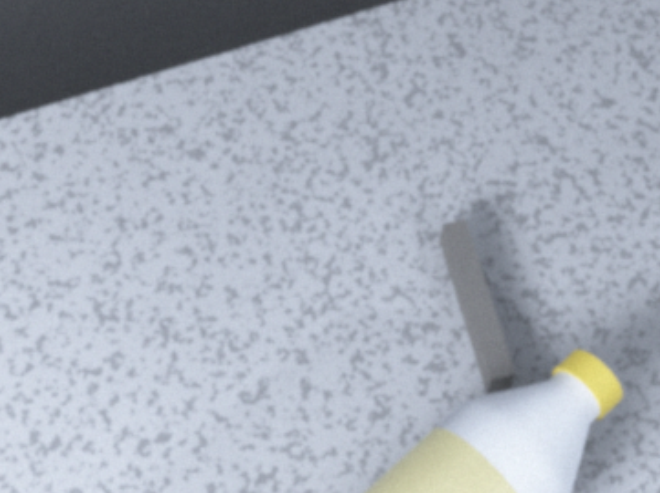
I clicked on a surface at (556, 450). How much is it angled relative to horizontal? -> 40°
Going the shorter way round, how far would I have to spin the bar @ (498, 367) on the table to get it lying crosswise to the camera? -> 77°
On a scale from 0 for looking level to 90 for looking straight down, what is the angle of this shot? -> 63°
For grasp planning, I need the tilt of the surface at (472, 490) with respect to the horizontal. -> 5°
